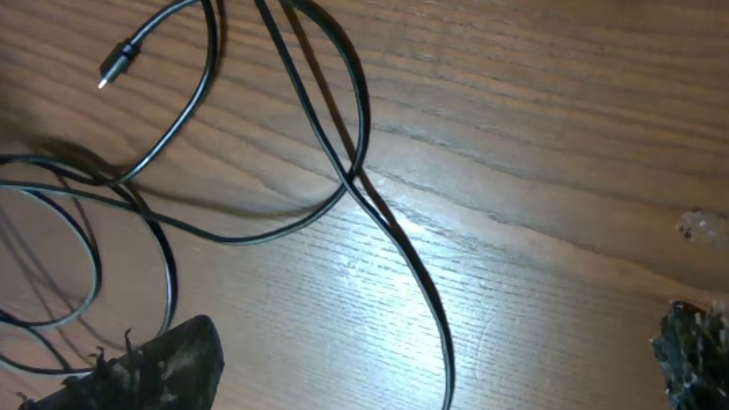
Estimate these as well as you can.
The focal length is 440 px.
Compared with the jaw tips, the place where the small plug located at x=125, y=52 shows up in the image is higher.
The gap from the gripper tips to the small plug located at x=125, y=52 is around 24.5 centimetres.
